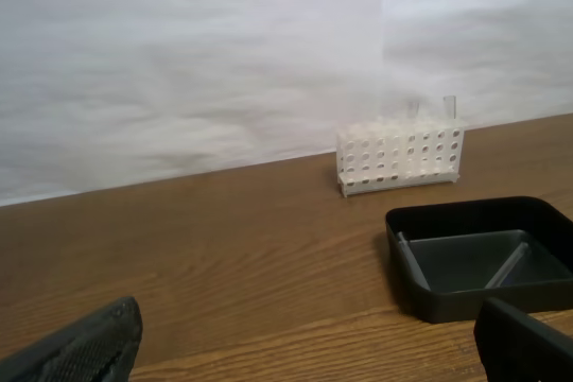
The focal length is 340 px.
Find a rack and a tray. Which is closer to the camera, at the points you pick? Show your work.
Rack: at (400, 160), depth ≈ 49.6 cm
Tray: at (568, 239), depth ≈ 35.0 cm
Depths: 35.0 < 49.6
Answer: tray
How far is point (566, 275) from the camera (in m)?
0.34
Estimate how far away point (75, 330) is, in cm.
7.4
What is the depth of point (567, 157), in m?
0.57
